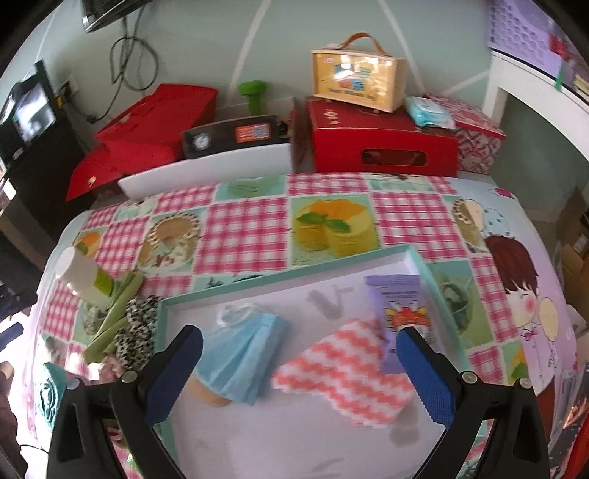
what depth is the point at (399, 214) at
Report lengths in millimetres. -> Depth: 304 millimetres.
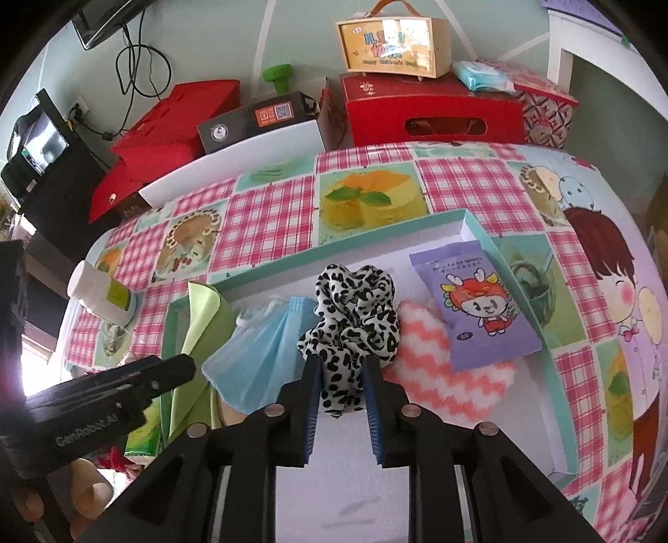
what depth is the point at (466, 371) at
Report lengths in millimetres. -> Depth: 132 millimetres.
